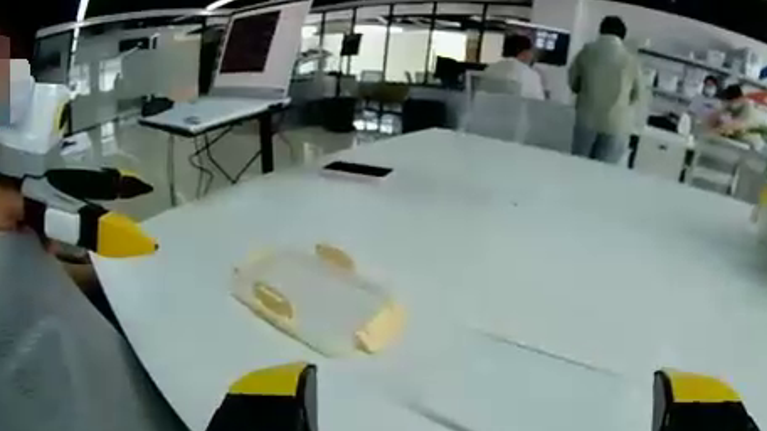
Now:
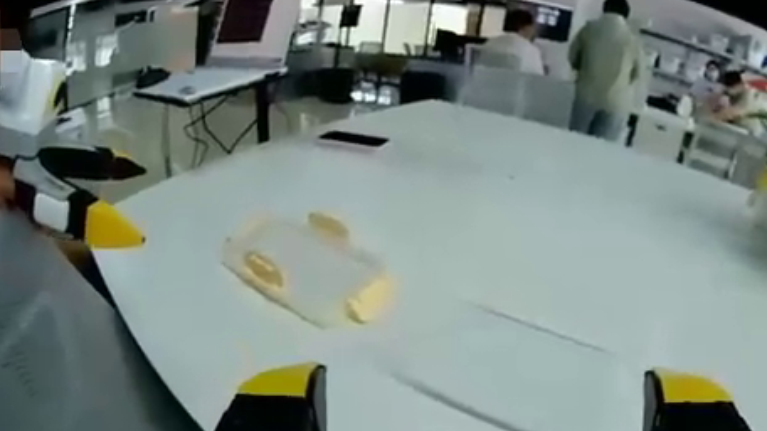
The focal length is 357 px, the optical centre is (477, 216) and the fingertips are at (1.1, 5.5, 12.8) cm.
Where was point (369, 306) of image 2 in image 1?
[377, 336]
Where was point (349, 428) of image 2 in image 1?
out of view
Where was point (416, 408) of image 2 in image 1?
out of view
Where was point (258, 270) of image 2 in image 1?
[267, 301]
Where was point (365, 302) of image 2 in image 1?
[374, 332]
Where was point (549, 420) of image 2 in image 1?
out of view
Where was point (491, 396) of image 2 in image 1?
[499, 421]
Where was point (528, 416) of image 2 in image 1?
out of view
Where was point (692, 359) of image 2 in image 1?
[699, 365]
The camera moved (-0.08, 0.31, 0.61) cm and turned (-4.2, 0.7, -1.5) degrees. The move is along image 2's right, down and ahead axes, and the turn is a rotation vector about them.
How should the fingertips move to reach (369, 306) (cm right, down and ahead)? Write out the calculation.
In image 1: (377, 336)
Lens distortion: small
With the camera's turn undone = (377, 336) rotated by (4.2, -0.7, 1.5) degrees = (372, 305)
Shift in x = 372 - 369 = 3 px, too small to triangulate
Depth by eye ~ 29.5 cm
Right of the camera ~ -9.4 cm
Down from the camera ~ 7.9 cm
From the fingertips = (right, down, depth) - fingertips = (-9.4, 7.9, 29.5) - (1.1, 5.5, 12.8) = (-10.5, 2.4, 16.7) cm
If I closed now, would that point be between the fingertips? no
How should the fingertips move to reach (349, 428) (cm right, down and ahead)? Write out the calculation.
In image 1: out of view, so can't triangulate
Depth by eye ~ 19.1 cm
Right of the camera ~ -8.3 cm
Down from the camera ~ 13.8 cm
From the fingertips = (right, down, depth) - fingertips = (-8.3, 13.8, 19.1) - (1.1, 5.5, 12.8) = (-9.4, 8.3, 6.3) cm
If I closed now, would that point be between the fingertips? no
